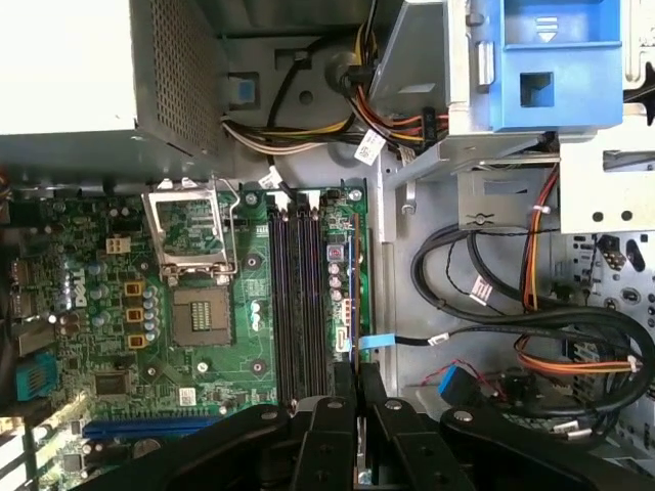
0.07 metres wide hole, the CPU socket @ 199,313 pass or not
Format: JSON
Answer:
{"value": true}
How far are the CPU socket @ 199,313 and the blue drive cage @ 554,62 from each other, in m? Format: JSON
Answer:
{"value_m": 0.249}
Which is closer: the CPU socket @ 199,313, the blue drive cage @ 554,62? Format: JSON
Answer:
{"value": "blue drive cage"}
